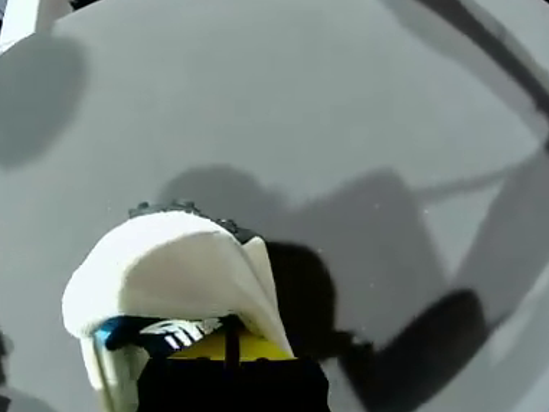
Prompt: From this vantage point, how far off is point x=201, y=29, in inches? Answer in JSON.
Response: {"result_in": 8.4}

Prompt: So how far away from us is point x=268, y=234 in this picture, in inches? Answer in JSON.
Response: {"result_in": 7.6}

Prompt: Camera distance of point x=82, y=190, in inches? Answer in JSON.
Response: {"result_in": 7.1}

